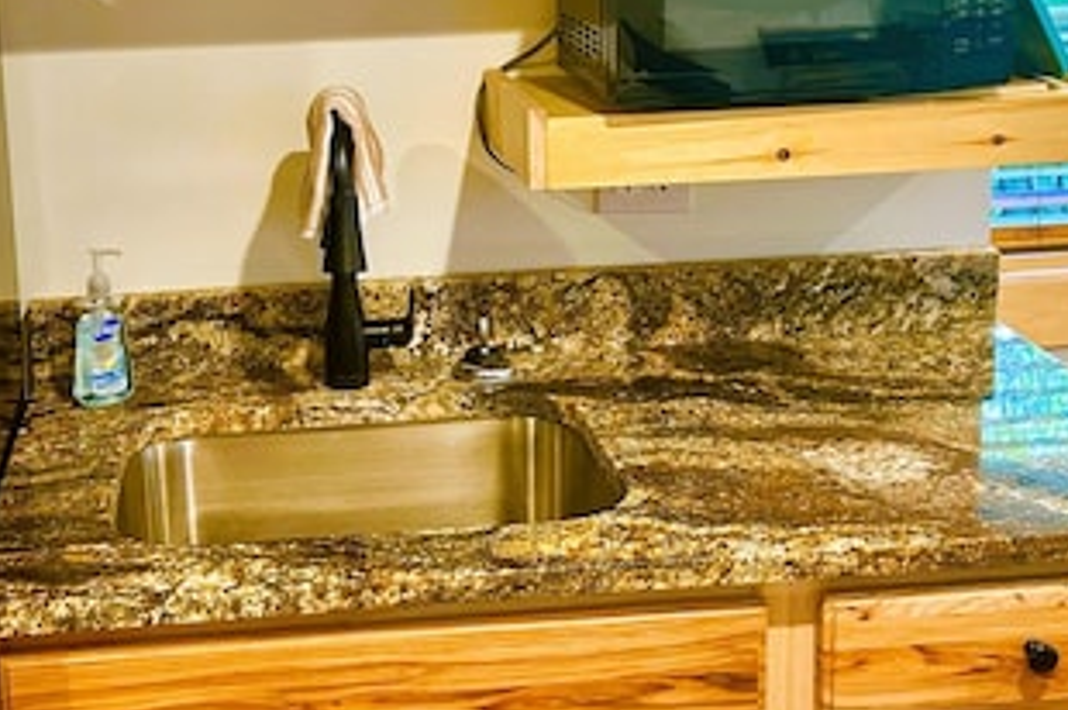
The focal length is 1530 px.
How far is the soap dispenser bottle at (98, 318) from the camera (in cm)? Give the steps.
Opposite edges: (101, 248), (101, 407)
Real size ≈ 20.8 cm
Apparent size = 407 − 248 = 159 px
Distance from the camera = focal length × real size ÷ apparent size = 1530 × 20.8 ÷ 159 = 200.2 cm
